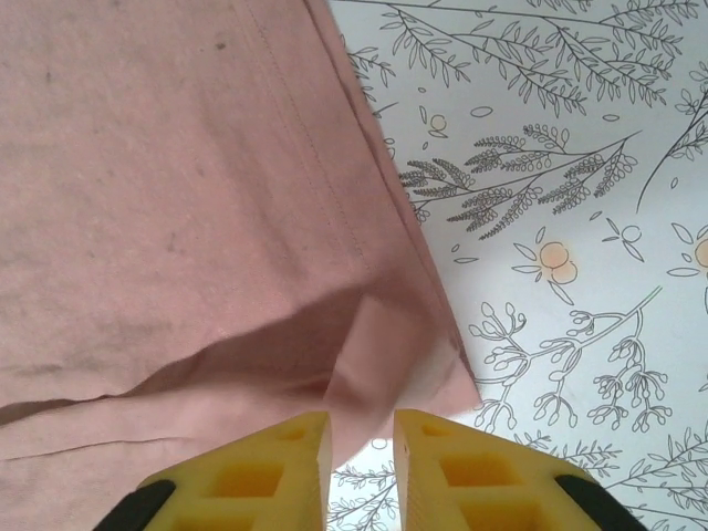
For this image, determine the depth of the pink fabric at (x=376, y=354). Answer in mm. Leave out the unit.
165
For this image, determine the depth of the point at (x=676, y=365). Answer in mm. Leave out the unit.
164
For this image, determine the depth of the point at (x=532, y=325). Answer in mm. Leave out the unit.
168
For this image, determine the depth of the point at (x=337, y=80). Answer in mm. Leave out the unit.
166
For this image, determine the depth of the point at (x=371, y=191). Answer in mm. Leave out the unit.
169
